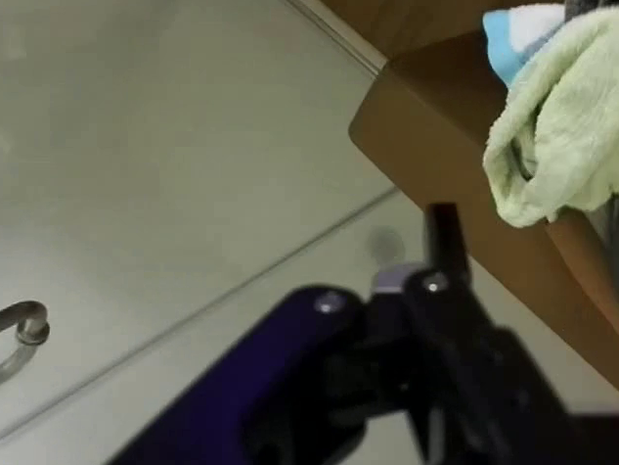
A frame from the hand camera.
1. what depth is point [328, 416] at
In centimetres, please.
12.0
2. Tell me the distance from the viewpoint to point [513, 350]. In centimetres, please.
9.9
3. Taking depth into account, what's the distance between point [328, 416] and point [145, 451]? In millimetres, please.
36
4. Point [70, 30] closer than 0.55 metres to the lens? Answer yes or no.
no
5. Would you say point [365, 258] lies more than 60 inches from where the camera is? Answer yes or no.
no
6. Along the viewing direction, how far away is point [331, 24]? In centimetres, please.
147.7
